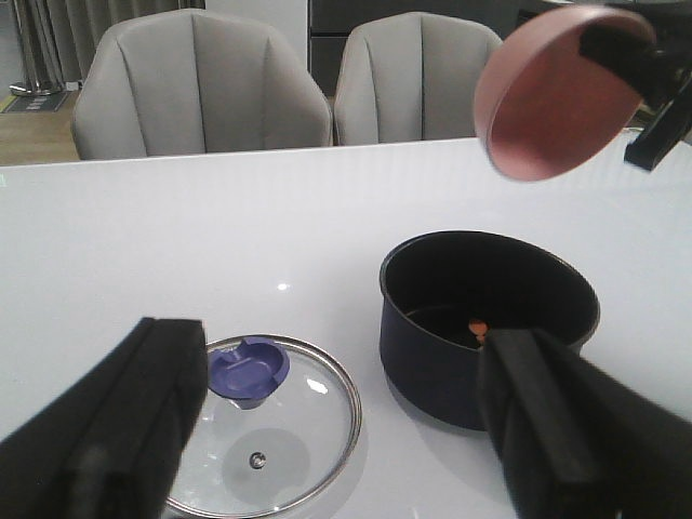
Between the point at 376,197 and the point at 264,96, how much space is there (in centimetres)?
45.0

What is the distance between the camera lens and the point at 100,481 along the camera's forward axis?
7.0cm

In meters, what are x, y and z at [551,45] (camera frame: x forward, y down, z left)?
(0.402, -0.143, -0.154)

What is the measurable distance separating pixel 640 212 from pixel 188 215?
0.624m

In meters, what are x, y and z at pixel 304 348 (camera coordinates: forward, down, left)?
(0.474, 0.098, 0.038)

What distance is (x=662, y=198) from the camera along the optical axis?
79.9 centimetres

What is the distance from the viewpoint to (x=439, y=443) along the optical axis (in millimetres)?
407

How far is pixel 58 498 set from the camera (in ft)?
0.220

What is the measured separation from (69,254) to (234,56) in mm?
614

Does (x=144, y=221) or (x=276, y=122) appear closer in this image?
(x=144, y=221)

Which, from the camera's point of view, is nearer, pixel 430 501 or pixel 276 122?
pixel 430 501

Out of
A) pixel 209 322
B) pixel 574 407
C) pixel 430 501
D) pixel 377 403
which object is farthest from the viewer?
pixel 209 322

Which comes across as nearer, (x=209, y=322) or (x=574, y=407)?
(x=574, y=407)

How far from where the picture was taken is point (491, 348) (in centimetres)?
10.3

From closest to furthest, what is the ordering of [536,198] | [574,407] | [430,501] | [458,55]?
[574,407] → [430,501] → [536,198] → [458,55]

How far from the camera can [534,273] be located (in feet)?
1.589

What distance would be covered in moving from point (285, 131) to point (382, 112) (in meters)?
0.231

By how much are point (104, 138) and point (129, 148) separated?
0.057m

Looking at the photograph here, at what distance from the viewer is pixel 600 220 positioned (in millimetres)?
735

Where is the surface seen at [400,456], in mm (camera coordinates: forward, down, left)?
(396, 162, -40)

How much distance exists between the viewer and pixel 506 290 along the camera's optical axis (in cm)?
51.0

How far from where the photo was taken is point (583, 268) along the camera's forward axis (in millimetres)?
629

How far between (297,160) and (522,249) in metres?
0.474
